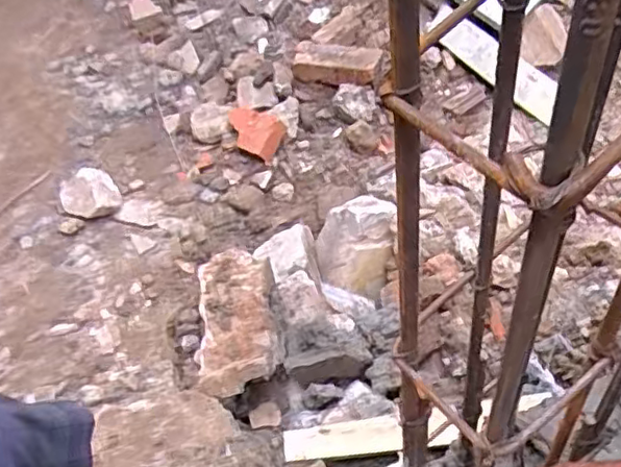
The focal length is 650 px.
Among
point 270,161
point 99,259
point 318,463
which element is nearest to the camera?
point 318,463

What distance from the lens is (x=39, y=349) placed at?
930mm

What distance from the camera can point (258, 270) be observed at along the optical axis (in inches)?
36.40

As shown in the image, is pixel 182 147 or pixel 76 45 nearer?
pixel 182 147

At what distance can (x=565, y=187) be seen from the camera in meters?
0.174

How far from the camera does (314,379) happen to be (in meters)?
0.852

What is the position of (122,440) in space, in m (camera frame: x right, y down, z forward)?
(-0.229, 0.252, 0.788)

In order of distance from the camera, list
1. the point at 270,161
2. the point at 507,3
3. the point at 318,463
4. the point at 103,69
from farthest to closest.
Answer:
1. the point at 103,69
2. the point at 270,161
3. the point at 318,463
4. the point at 507,3

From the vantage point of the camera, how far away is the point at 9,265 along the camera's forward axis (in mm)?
1040

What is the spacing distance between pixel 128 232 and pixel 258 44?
47.9 cm

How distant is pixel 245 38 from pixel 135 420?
2.633ft

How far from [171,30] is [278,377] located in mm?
841

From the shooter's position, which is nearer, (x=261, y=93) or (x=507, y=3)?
(x=507, y=3)

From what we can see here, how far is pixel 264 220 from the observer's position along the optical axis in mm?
1093

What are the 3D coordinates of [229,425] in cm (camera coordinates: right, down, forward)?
(-10.1, 24.0, 80.6)

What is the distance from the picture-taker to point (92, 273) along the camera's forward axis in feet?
3.360

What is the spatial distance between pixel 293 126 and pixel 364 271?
0.332 m

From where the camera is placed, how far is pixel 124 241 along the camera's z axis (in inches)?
41.92

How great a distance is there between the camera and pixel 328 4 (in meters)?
1.276

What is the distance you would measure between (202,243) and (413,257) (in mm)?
786

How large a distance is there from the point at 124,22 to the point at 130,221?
1.838 ft

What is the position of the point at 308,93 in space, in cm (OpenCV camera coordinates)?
(-0.3, -25.7, 118.7)

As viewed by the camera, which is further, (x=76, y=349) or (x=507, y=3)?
(x=76, y=349)
